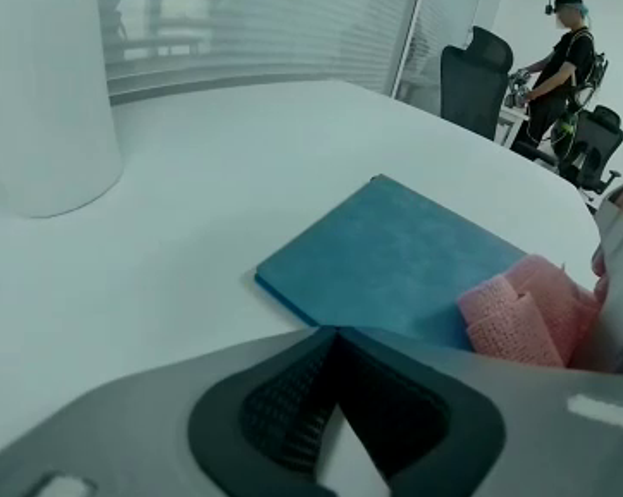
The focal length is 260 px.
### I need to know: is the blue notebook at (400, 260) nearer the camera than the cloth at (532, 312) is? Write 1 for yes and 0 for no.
0

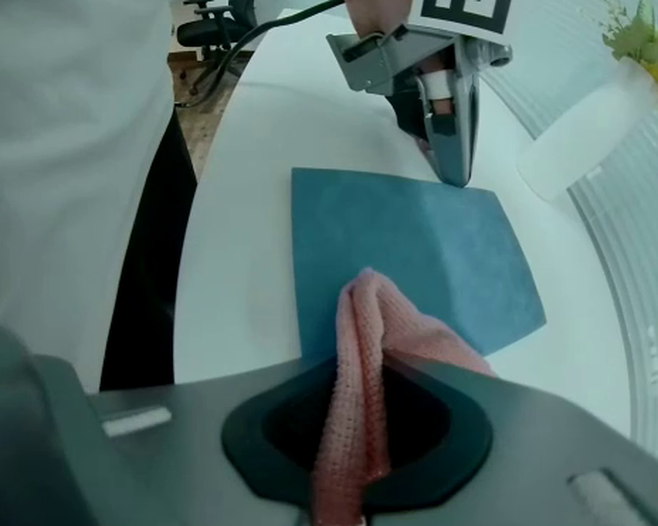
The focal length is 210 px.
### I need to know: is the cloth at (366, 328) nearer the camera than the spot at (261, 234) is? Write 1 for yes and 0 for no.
1

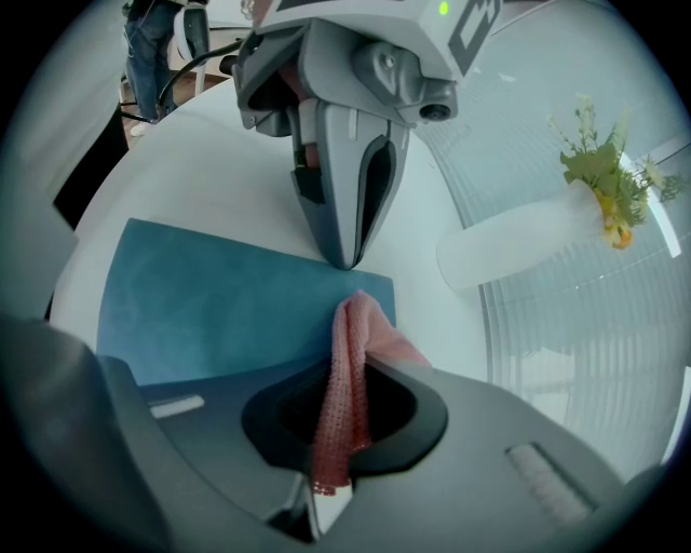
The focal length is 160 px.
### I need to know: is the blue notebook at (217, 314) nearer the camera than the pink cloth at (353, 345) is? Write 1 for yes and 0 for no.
1

